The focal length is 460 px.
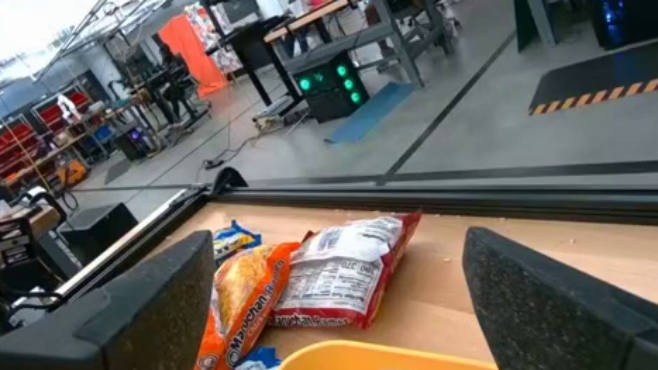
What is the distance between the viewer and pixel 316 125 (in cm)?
391.6

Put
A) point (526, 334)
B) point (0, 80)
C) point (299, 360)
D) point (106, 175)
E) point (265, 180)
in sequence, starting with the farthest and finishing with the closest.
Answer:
point (106, 175) → point (0, 80) → point (265, 180) → point (299, 360) → point (526, 334)

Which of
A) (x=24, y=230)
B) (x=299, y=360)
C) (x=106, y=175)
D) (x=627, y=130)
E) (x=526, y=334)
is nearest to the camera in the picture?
(x=526, y=334)

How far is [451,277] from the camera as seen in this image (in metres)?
0.354

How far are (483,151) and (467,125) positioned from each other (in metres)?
0.338

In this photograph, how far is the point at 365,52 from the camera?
363.1cm

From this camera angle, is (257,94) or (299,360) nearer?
(299,360)

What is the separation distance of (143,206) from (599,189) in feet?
13.596

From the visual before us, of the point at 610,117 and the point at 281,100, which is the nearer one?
the point at 610,117

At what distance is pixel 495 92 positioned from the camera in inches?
108.63

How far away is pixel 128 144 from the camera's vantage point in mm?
4910

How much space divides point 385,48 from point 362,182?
142.6 centimetres

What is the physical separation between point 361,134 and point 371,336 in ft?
9.664

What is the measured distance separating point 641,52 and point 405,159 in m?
1.229

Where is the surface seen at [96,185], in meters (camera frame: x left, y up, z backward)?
(2.538, 0.001, -4.830)

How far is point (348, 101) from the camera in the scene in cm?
354.8

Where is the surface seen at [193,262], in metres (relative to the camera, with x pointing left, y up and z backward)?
(0.027, -0.015, -0.089)

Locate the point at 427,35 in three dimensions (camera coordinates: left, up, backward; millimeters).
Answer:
(-750, 1148, -3561)

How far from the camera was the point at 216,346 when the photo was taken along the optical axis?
32.8 centimetres

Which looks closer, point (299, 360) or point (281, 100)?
point (299, 360)

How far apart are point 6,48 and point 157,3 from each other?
1.477 m

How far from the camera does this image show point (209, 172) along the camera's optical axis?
4.098m

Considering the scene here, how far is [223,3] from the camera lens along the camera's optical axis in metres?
3.716
